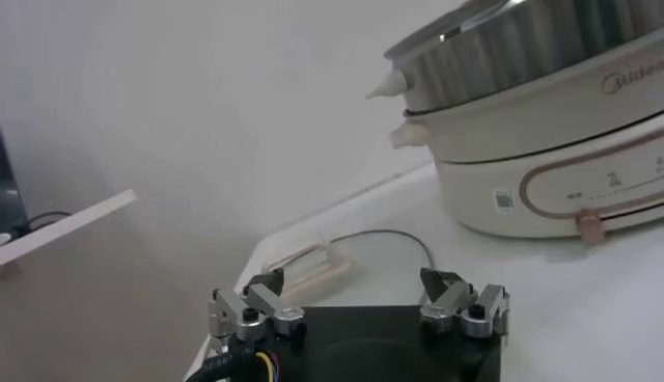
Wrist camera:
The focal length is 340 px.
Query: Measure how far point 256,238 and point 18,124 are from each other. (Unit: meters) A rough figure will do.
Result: approx 0.56 m
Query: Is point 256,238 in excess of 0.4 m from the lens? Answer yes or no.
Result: Yes.
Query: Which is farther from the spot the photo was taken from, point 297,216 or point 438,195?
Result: Point 297,216 is further away.
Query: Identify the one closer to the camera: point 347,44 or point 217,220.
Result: Point 347,44, I think.
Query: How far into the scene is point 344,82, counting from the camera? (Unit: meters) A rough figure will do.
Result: Point 344,82 sits about 0.69 m away.
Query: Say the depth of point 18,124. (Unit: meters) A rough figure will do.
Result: 0.72 m from the camera.
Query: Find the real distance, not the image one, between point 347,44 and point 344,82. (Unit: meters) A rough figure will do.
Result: Close to 0.07 m.
